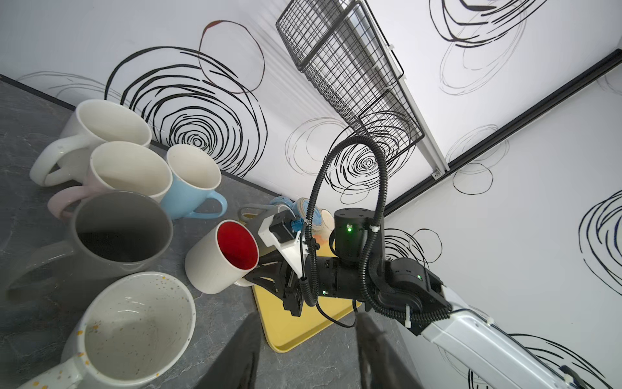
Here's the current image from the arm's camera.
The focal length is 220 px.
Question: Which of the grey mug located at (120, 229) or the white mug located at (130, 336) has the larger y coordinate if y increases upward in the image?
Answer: the grey mug

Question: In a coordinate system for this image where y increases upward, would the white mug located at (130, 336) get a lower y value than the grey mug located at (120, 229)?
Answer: yes

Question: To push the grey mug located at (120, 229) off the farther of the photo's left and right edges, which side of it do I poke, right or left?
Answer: left

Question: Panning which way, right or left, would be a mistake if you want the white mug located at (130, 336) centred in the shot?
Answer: right

